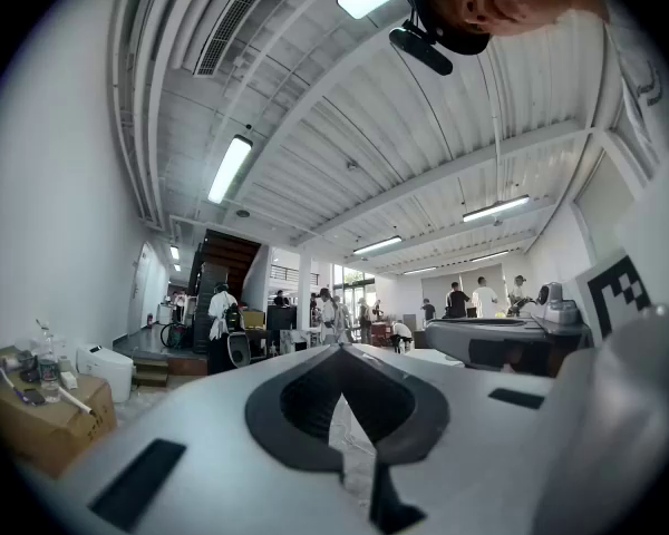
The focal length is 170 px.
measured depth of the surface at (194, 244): 3.43 m
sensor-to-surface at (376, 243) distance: 3.48 m
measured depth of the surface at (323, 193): 2.34 m
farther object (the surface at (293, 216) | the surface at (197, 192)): the surface at (293, 216)
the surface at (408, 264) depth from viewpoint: 4.64 m
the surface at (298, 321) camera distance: 3.67 m
